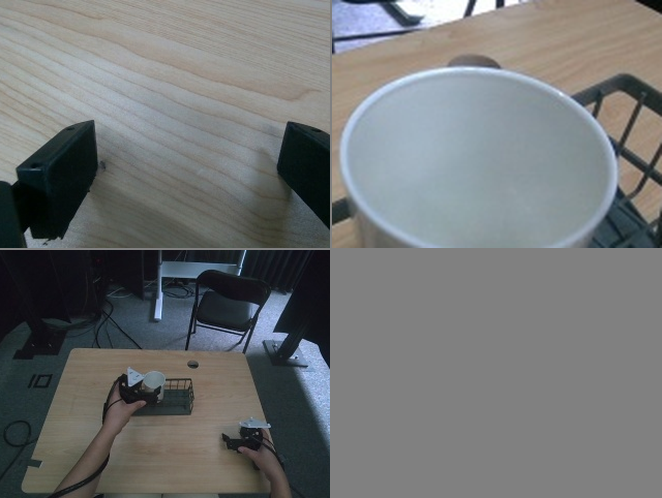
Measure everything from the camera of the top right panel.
camera-nearest of the point at <632, 21> and the white paper cup at <480, 220>: white paper cup at <480, 220>
estimated 3D distance, the white paper cup at <480, 220> to the point at <575, 121> (cm): 5
the point at <509, 144> observed depth (cm): 16
the point at <414, 95> depth (from camera) (cm): 14
camera-to-point at <486, 101> distance (cm): 15
distance between the point at <632, 21> and the point at <486, 101> (cm): 41
the point at <425, 177> depth (cm): 16
